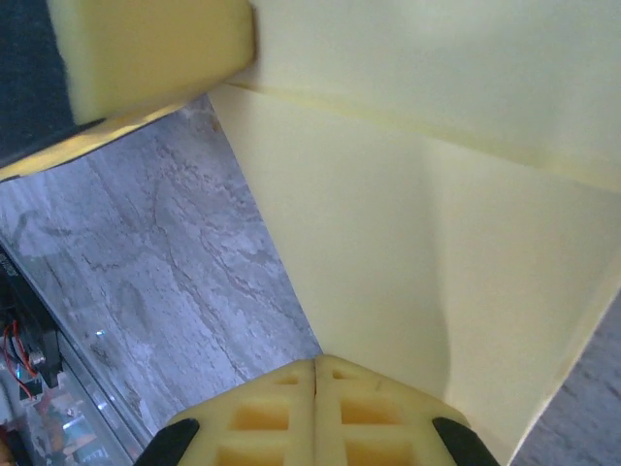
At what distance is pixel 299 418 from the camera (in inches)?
2.54

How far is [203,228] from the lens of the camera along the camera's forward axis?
4.57 inches

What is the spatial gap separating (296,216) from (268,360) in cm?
4.7

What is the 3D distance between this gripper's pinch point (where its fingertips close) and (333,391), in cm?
2.1

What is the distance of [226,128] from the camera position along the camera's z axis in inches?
3.84

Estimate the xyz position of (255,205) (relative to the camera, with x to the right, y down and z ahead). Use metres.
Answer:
(-0.014, -0.007, 0.097)

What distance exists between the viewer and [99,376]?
0.236 metres

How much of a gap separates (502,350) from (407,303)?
0.019 metres

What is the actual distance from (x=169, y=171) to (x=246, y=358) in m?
0.064

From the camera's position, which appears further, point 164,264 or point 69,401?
point 69,401

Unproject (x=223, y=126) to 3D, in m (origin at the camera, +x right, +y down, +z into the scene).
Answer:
(-0.023, -0.028, 0.098)

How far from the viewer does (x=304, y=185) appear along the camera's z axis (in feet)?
0.280

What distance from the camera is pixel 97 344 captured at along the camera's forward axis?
222 mm

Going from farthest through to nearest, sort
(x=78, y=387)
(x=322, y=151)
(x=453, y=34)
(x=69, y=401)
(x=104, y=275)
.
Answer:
(x=69, y=401) > (x=78, y=387) > (x=104, y=275) > (x=322, y=151) > (x=453, y=34)

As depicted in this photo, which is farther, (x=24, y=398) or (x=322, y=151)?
(x=24, y=398)

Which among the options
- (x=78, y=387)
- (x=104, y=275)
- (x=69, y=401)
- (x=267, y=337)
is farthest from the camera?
(x=69, y=401)

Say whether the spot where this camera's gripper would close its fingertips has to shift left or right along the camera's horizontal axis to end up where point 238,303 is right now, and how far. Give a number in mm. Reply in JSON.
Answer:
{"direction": "left", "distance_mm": 23}

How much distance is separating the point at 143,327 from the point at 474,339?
0.479 ft

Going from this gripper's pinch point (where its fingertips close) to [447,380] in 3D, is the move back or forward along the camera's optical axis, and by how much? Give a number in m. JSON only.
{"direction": "back", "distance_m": 0.020}

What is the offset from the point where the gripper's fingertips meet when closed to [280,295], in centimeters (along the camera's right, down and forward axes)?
(-0.9, -1.9, 0.6)

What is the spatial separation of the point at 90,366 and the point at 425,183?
260mm

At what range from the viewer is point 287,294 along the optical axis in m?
0.097

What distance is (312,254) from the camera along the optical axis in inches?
3.49

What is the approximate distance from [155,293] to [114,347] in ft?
0.254

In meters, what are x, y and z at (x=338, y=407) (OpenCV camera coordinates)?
(0.005, 0.031, 0.068)

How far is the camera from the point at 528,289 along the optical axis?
0.060 meters

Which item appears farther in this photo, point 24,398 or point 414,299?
point 24,398
